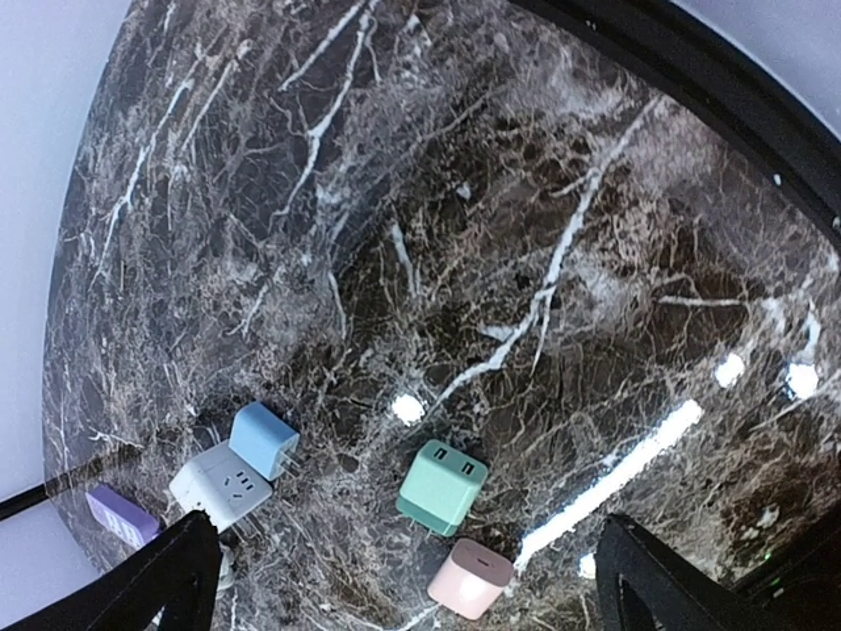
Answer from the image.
With the gripper at the image centre, which of its sides is more likely to bump the white cube adapter @ (217, 483), right or left? Format: JSON
Answer:
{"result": "left"}
From the camera's view, which side of the white cube adapter @ (217, 483) should I push, left or right, to slide it away from the green adapter @ (442, 485)? Format: JSON
Answer:
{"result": "right"}
